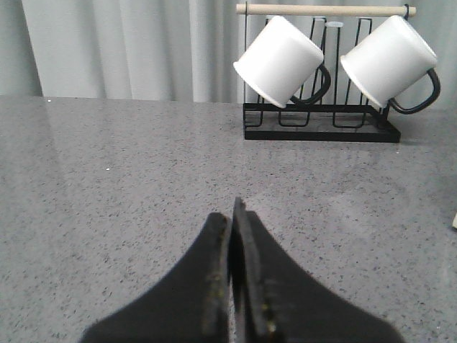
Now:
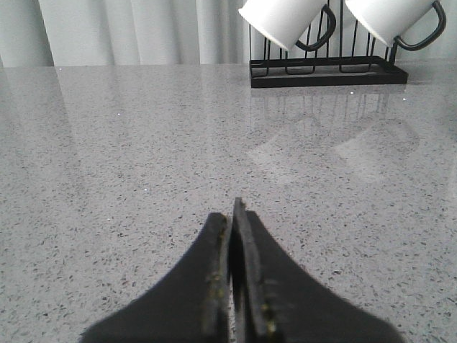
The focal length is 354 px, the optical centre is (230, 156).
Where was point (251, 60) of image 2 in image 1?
[245, 104]
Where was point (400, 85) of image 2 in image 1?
[393, 144]
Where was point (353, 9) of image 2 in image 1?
[347, 69]
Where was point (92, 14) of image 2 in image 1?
[84, 48]
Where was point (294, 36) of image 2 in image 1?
[288, 95]
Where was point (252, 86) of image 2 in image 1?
[246, 137]
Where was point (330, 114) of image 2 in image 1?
[322, 181]
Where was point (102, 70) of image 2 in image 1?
[93, 103]
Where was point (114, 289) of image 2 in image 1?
out of view
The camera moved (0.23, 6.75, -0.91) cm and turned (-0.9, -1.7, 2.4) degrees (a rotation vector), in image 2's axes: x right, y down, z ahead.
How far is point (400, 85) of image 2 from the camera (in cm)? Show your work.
Match in image 1: (393, 144)
Lens distortion: small
With the camera's turn undone = (393, 144) rotated by (0.9, 1.7, -2.4) degrees = (405, 131)
Shift in y = 131 - 85 = 46 px
Pixels from centre = 131 - 156 = -25 px
Depth = (focal length · move down - pixels from centre · move ahead) / shift = (354 · 6.75 - (-25) · (-0.91)) / 46 = (2389.5 - 22.75) / 46 = 2366.75 / 46 = 51.5 cm
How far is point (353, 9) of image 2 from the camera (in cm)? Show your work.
Match in image 1: (347, 69)
Lens distortion: small
With the camera's turn undone = (347, 69) rotated by (0.9, 1.7, -2.4) degrees = (355, 57)
Shift in y = 57 - 9 = 48 px
Pixels from centre = 57 - 156 = -99 px
Depth = (focal length · move down - pixels from centre · move ahead) / shift = (354 · 6.75 - (-99) · (-0.91)) / 48 = (2389.5 - 90.09) / 48 = 2299.41 / 48 = 47.9 cm
